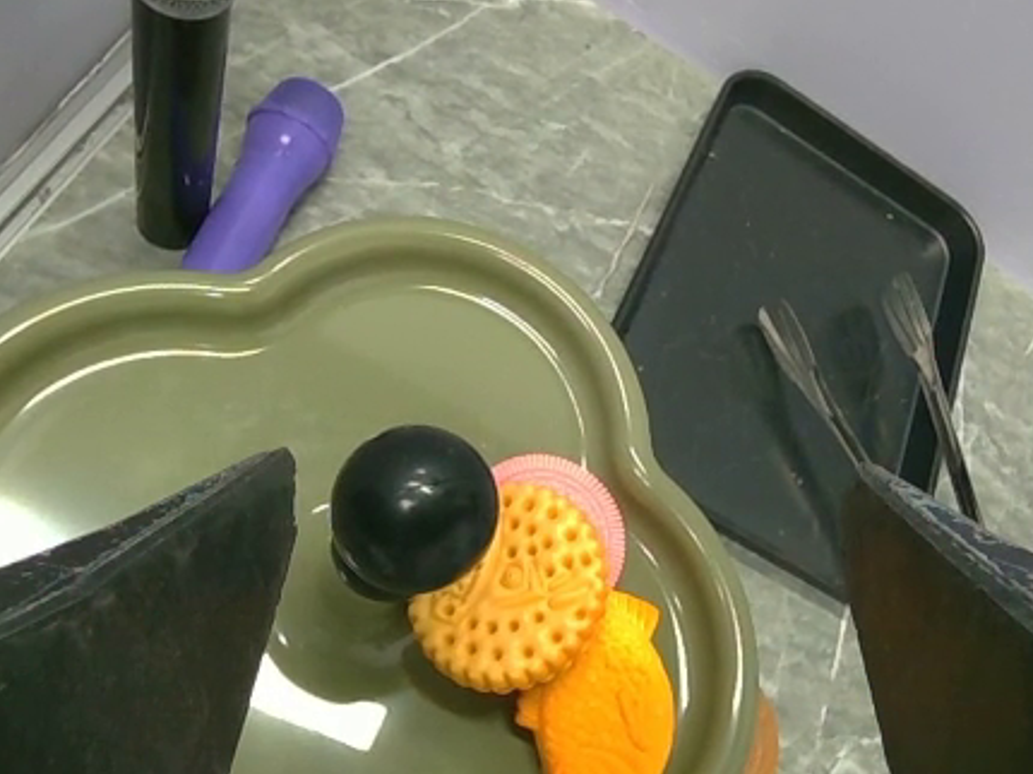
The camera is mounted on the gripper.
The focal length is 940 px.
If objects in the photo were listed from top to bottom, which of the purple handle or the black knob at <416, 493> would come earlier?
the purple handle

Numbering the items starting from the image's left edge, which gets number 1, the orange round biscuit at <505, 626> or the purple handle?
the purple handle

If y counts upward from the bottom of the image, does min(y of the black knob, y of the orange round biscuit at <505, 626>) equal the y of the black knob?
no

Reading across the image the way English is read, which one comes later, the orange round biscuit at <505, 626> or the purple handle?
the orange round biscuit

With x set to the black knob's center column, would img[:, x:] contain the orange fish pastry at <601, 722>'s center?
yes

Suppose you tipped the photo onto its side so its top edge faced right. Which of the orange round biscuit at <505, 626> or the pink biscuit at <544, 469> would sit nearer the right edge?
the pink biscuit

